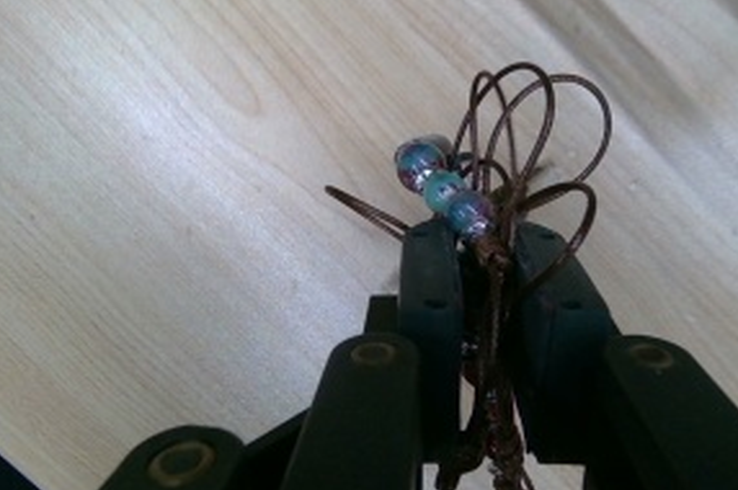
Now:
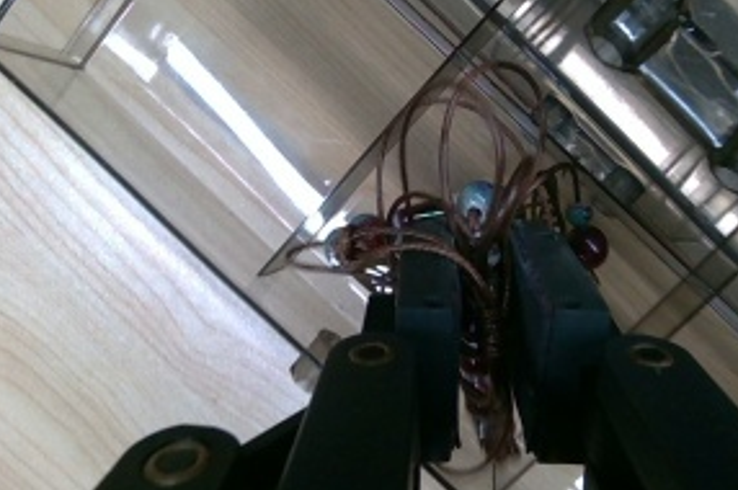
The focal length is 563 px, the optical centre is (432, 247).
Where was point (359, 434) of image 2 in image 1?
on the gripper
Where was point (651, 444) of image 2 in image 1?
on the gripper
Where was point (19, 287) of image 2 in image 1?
out of view
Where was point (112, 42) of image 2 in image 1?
out of view
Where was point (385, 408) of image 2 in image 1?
on the gripper
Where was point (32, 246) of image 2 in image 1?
out of view
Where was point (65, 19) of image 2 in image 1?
out of view
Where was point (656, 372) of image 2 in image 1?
on the gripper
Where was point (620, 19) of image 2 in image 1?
out of view
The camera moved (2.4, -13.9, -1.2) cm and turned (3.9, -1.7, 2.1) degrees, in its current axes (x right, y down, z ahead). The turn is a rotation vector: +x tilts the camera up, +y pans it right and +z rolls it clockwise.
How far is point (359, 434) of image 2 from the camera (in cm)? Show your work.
Match in image 1: it moves with the camera, so can't triangulate
Depth by eye ≈ 5.8 cm
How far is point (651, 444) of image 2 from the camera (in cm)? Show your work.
Match in image 1: it moves with the camera, so can't triangulate
Depth by eye ≈ 5.7 cm
